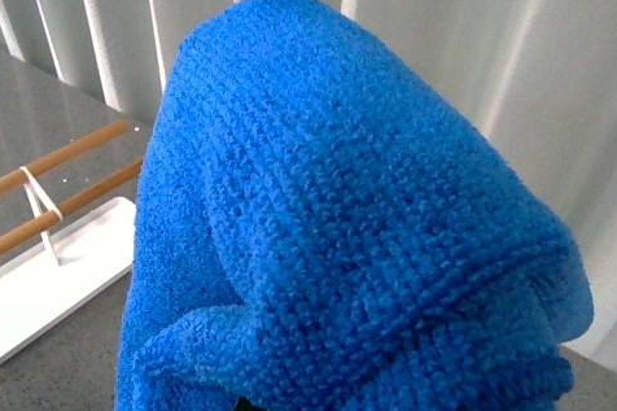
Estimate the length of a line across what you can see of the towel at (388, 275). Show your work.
True span ≈ 8.6 cm
Opposite edges: (135, 245), (592, 300)
Span in pixels = √((592 - 135)² + (300 - 245)²) = 460 px
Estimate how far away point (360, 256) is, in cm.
6.7
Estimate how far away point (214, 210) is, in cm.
8.4
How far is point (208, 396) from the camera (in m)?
0.09
